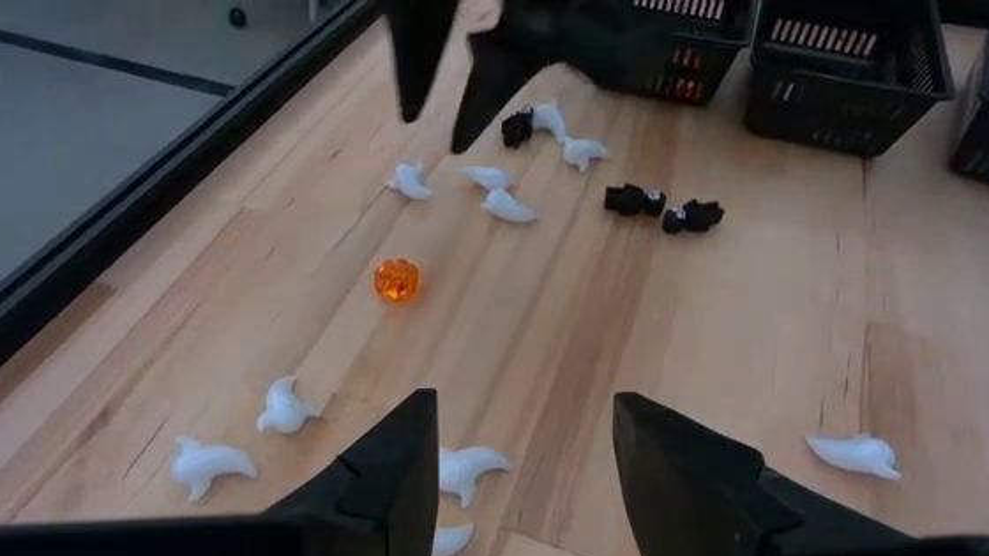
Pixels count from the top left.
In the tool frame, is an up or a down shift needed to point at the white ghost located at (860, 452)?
down
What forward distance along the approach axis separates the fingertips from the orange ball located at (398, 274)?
~7.3 in
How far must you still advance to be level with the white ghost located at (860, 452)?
~4.3 in
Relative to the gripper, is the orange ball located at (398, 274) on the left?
yes
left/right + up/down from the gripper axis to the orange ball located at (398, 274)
2.4 in left, then 0.8 in down
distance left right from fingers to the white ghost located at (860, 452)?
5.6 in right
